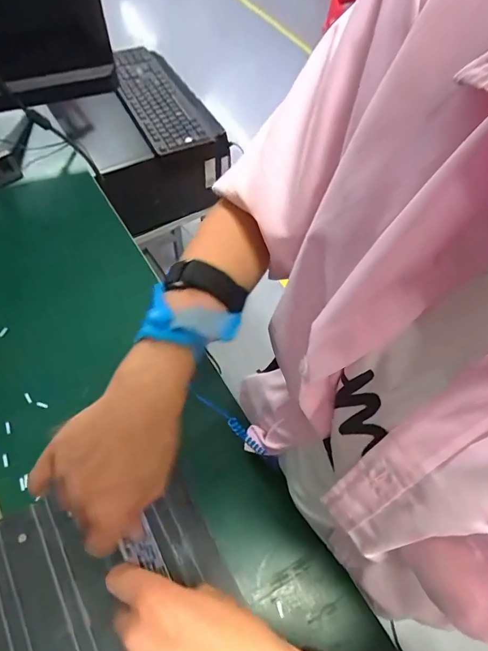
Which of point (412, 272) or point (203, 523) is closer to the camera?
point (412, 272)

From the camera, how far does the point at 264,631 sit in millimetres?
165

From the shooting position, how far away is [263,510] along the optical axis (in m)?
0.413

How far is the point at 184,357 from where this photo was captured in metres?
0.244

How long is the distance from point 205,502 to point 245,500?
46 mm

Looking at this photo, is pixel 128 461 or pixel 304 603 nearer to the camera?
pixel 128 461

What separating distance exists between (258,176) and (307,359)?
14.1cm

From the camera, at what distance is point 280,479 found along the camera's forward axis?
43.2 centimetres

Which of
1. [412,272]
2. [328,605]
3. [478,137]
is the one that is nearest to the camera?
[478,137]

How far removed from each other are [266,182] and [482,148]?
143 millimetres

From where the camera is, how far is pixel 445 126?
0.613 feet

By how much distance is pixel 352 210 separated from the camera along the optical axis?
0.713 feet

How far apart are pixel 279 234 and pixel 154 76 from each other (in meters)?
0.988

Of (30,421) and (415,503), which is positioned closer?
(415,503)

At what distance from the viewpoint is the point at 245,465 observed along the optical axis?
429 millimetres

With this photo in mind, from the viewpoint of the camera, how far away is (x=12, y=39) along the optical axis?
2.769 ft

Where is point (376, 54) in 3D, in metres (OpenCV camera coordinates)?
(0.065, -0.131, 0.217)

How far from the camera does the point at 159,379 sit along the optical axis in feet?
0.774

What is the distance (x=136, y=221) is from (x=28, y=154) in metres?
0.308

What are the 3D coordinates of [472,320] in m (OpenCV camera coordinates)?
(0.106, -0.001, 0.185)

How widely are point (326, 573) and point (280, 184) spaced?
0.376m

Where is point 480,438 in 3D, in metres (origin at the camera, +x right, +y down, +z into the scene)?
(0.106, 0.051, 0.170)

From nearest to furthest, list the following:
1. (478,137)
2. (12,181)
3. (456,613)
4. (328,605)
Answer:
(478,137) → (456,613) → (328,605) → (12,181)
